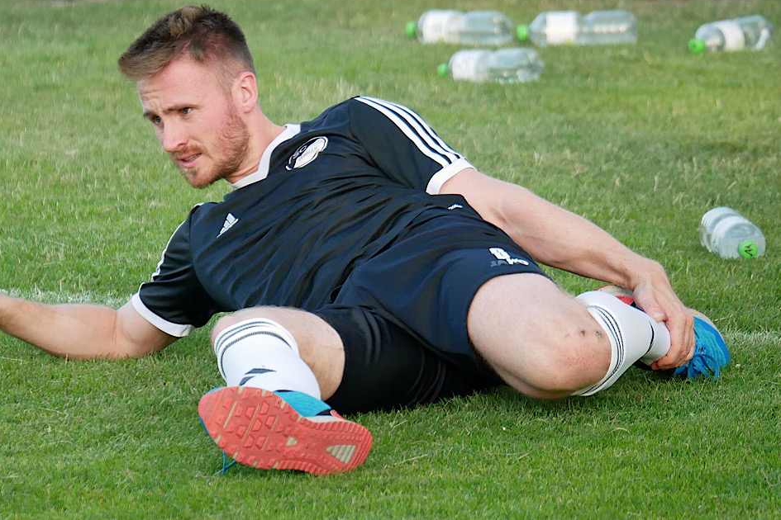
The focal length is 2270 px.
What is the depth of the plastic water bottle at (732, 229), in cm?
1112.5
